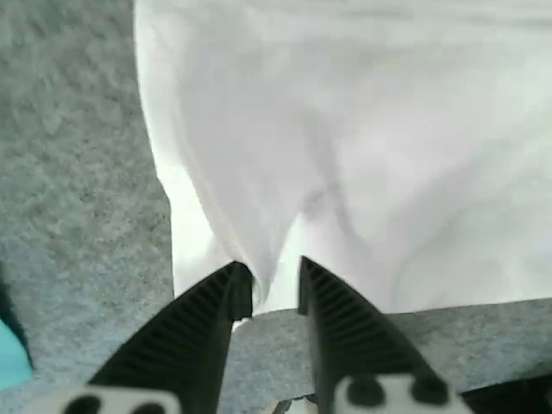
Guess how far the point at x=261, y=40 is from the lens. 0.126 m
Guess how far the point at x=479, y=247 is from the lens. 0.185 m
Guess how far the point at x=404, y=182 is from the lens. 0.160 m
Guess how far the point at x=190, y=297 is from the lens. 0.108 m
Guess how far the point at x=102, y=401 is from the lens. 0.071 m
